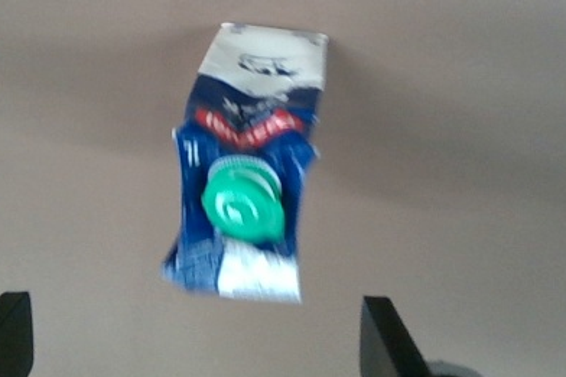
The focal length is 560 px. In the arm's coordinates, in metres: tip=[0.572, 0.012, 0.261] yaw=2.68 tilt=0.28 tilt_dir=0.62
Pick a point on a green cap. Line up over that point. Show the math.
Green cap: at (240, 198)
Where the gripper would land: (231, 199)
Offset right in the image: about 0.003 m
Offset up in the image: about 0.000 m
Image right, in the arm's axes = (cos(yaw), sin(yaw)) = (cos(2.68), sin(2.68)) = (-0.895, 0.445)
Image up, in the arm's axes = (-sin(yaw), cos(yaw)) = (-0.445, -0.895)
Move = offset right * image right + offset up * image up = 0.003 * (-0.895, 0.445) + 0.000 * (-0.445, -0.895) = (-0.003, 0.001) m
New position = tip + move = (0.572, 0.012) + (-0.003, 0.001) = (0.569, 0.013) m
Length of the move = sqrt((-0.003)^2 + 0.001^2) = 0.003 m
Already lined up (within 0.02 m)? 0.003 < 0.02, so yes
